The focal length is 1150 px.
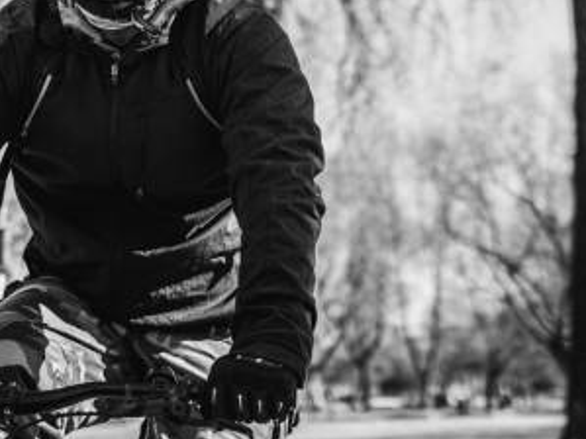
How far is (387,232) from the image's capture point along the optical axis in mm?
56801

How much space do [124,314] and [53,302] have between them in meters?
0.18

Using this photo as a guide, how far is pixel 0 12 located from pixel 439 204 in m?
41.1

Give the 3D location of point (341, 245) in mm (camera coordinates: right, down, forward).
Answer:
(2486, 1336, 58415)

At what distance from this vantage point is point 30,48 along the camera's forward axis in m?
2.80

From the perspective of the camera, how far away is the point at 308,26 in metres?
16.3

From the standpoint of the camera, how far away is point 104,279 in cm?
273

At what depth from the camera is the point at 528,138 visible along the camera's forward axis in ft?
125

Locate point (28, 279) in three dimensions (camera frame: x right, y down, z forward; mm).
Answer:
(-650, 147, 2809)

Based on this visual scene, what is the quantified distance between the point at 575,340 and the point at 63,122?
14.0 metres

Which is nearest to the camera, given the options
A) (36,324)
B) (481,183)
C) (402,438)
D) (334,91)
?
(36,324)

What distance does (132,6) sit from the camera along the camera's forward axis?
2749 mm

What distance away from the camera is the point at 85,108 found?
2.73m

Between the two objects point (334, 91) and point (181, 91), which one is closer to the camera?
point (181, 91)

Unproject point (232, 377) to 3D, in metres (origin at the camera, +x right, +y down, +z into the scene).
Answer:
(-0.11, 0.28, 2.05)

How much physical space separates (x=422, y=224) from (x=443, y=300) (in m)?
17.1

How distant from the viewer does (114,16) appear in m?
2.73

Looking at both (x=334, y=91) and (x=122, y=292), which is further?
(x=334, y=91)

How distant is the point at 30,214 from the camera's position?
2917 millimetres

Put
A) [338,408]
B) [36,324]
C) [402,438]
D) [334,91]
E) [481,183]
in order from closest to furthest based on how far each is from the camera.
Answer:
[36,324] < [334,91] < [402,438] < [481,183] < [338,408]

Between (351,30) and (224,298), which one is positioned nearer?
(224,298)

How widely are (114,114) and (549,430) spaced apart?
28334 millimetres

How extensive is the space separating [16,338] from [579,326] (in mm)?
14202
